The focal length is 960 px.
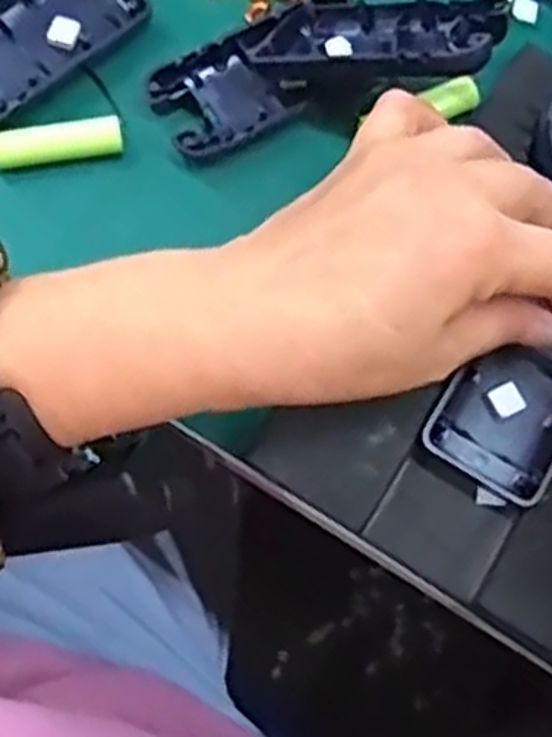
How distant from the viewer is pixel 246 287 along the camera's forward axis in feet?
0.90

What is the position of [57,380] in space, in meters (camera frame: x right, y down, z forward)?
(-0.061, 0.003, 0.271)

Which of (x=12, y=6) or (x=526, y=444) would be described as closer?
(x=526, y=444)

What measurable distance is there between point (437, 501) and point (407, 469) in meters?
0.01

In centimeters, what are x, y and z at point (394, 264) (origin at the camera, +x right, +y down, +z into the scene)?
(3.3, -2.9, 26.9)

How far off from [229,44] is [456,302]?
0.18 m

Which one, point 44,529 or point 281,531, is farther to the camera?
point 281,531

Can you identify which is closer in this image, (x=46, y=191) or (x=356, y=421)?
(x=356, y=421)

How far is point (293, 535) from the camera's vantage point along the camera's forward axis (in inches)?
42.19

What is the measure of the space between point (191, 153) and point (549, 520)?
19.2 cm

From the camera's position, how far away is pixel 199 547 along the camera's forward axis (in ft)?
2.03

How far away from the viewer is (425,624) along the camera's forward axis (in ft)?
3.46

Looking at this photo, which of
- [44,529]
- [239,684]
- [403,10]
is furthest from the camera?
[239,684]

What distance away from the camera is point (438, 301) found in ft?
0.89

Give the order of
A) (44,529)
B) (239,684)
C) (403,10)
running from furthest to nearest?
(239,684)
(403,10)
(44,529)

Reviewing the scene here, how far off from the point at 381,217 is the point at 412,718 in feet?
2.85

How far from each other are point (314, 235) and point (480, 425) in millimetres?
104

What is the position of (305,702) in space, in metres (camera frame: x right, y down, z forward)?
(0.032, 0.353, 1.030)

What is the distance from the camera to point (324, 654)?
104.4 centimetres

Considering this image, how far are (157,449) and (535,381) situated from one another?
296mm

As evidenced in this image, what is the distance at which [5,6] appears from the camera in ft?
1.26

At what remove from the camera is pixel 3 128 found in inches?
14.60

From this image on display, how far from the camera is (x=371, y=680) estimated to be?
1039 millimetres
